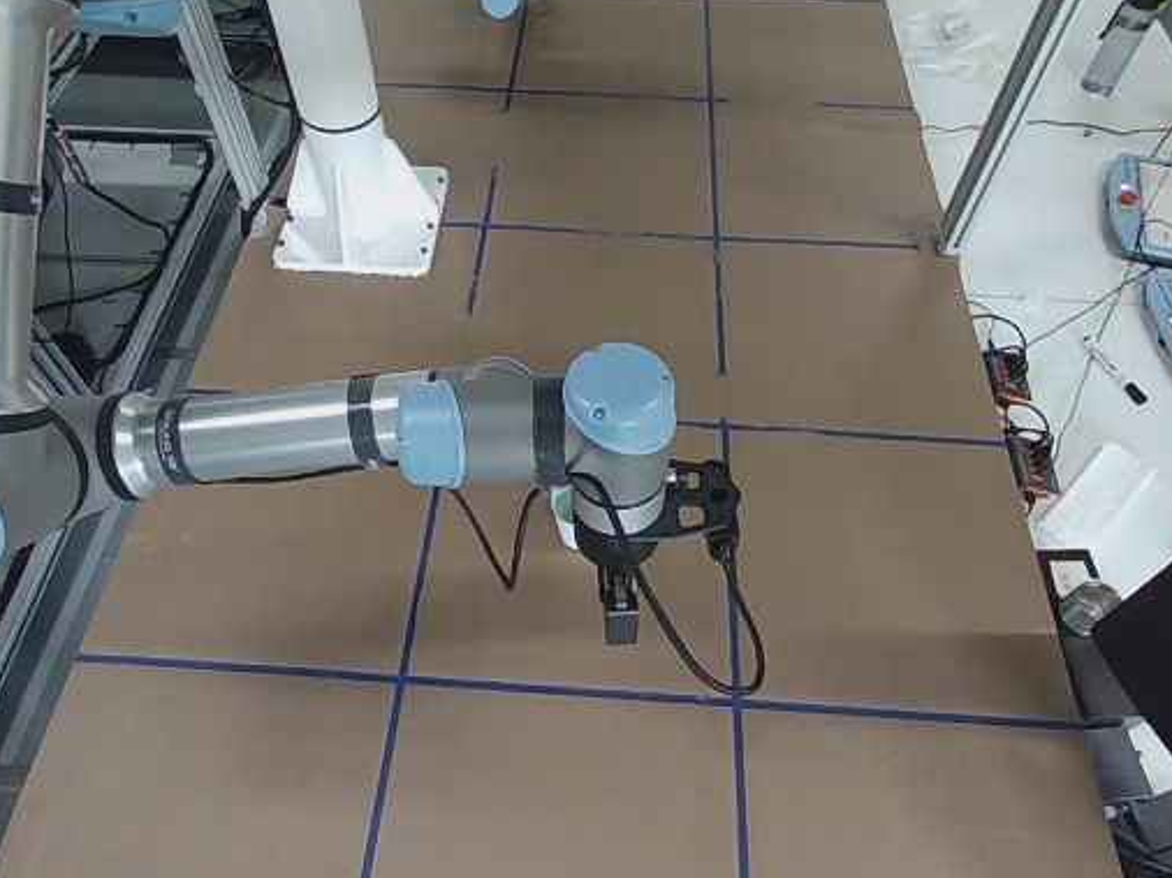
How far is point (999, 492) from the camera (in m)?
1.173
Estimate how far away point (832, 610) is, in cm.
107.4
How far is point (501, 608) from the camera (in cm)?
107.5
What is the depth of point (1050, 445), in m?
1.287
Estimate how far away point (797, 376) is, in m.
1.296
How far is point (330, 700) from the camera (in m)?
1.008
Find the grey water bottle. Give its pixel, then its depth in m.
(1115, 52), 1.802 m
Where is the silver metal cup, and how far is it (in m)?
(1082, 605), 1.084 m
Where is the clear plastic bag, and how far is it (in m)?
(953, 42), 1.948 m
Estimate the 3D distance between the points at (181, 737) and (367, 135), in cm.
88.0
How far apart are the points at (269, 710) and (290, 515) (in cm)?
26.2
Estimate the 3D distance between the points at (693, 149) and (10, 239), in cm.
127.1
